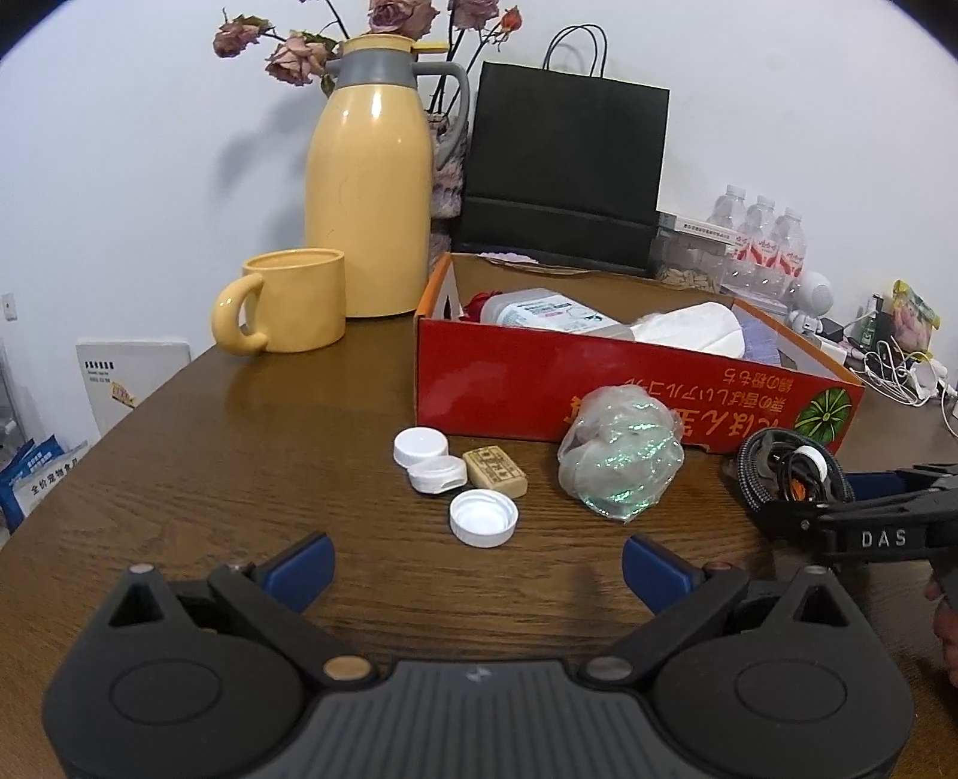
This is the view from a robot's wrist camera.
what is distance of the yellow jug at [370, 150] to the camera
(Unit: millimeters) 350mm
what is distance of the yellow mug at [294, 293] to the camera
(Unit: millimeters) 326mm
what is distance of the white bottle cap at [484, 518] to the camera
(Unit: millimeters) 191mm
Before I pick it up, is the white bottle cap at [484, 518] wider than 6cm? no
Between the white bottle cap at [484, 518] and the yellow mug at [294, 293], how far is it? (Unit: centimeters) 25.3cm
